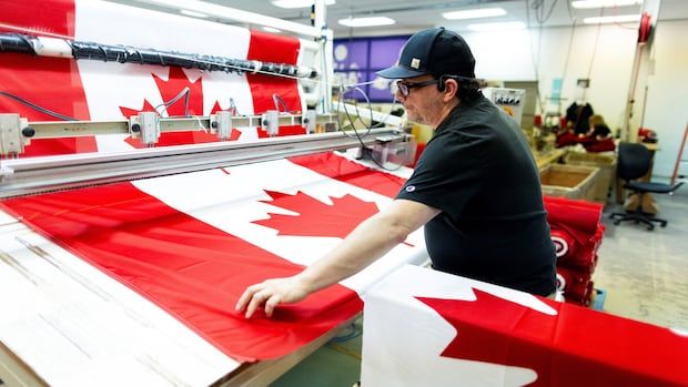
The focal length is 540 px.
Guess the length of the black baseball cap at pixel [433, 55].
About 0.27 metres
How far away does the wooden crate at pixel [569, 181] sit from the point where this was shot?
About 4.79 metres
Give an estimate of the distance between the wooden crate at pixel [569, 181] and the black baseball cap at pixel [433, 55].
About 3.72 metres
